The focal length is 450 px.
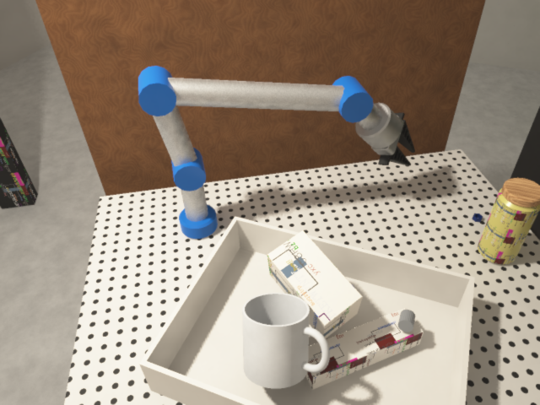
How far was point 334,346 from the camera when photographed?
644 millimetres

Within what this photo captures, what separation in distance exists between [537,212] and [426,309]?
231mm

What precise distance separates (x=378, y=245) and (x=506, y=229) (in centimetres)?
21.4

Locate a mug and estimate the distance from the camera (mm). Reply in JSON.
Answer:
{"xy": [281, 344], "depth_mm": 555}

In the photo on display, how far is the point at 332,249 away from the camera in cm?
75.1

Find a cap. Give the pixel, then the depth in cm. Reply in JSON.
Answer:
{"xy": [407, 321], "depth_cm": 64.1}

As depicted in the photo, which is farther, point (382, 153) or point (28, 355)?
point (28, 355)

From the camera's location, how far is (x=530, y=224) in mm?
729

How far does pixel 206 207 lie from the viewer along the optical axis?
33.47 inches

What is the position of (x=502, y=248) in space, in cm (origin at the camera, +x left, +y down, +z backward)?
(-39.4, 7.8, -76.4)

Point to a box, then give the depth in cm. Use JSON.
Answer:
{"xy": [314, 283], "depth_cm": 62.4}

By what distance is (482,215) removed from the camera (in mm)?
889

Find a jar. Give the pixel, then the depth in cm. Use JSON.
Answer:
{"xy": [510, 220], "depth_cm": 72.5}

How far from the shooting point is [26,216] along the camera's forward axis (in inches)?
75.19

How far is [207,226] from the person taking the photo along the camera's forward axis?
2.790ft

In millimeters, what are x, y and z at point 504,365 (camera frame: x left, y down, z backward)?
(-341, 237, -654)

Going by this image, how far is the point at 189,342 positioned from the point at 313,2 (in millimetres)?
650

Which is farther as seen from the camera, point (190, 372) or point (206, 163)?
point (206, 163)

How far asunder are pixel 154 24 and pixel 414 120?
0.623 metres

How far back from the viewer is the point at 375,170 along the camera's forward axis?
3.309 feet
